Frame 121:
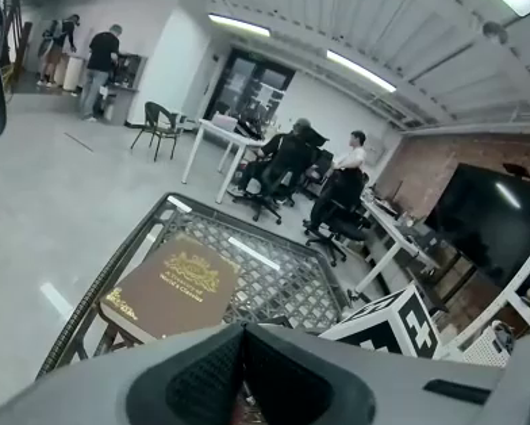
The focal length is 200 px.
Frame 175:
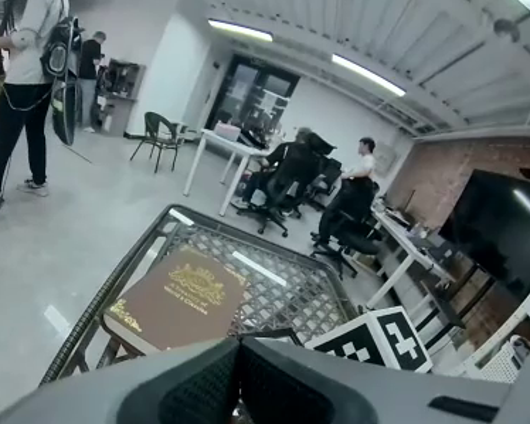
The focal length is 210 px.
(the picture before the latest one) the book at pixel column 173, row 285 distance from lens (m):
0.28
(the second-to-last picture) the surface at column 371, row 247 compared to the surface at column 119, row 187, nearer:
surface at column 119, row 187
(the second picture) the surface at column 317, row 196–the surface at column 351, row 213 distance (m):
2.58
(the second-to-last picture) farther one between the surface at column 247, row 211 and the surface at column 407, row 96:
surface at column 407, row 96
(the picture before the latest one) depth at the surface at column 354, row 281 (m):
2.31
